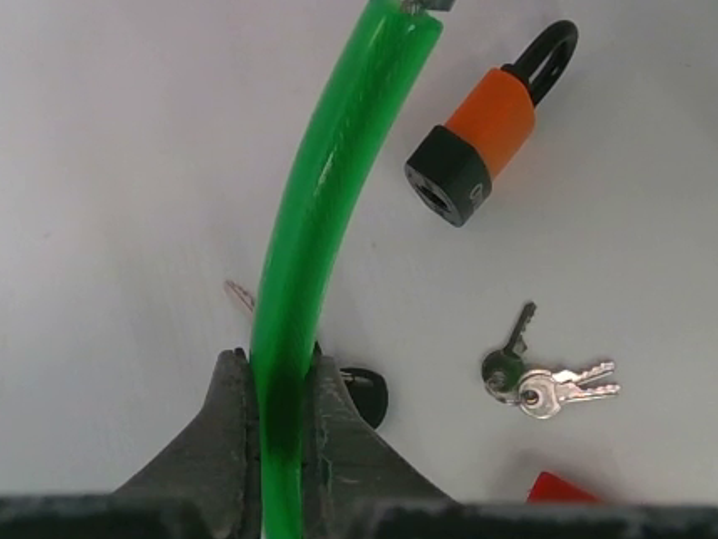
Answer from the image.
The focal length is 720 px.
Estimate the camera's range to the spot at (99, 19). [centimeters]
About 32.8 cm

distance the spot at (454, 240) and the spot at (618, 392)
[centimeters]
About 7.5 cm

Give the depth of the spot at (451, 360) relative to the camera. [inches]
About 10.2 in

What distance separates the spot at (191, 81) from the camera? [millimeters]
About 308 mm

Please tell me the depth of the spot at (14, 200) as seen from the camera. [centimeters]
About 32.9 cm

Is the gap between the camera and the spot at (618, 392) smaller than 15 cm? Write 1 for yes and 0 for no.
0

